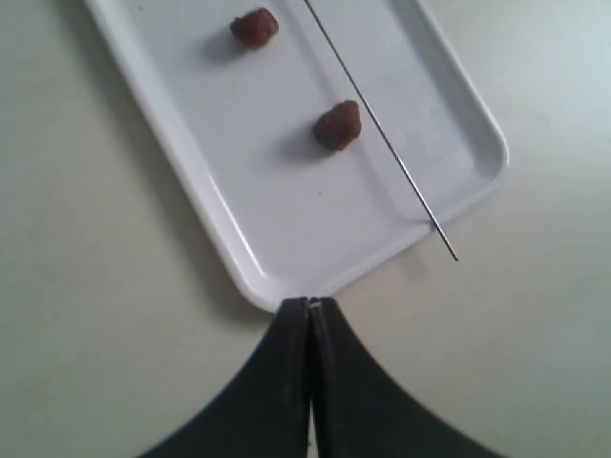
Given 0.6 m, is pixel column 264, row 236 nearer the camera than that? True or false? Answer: true
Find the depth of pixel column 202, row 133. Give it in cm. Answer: Roughly 26 cm.
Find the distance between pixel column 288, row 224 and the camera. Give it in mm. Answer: Close to 266 mm.
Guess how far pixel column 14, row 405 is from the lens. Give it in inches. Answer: Pixel column 14, row 405 sits about 9 in away.
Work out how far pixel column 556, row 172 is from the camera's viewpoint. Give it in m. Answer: 0.31 m.
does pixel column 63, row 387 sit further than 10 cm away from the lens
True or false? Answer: true
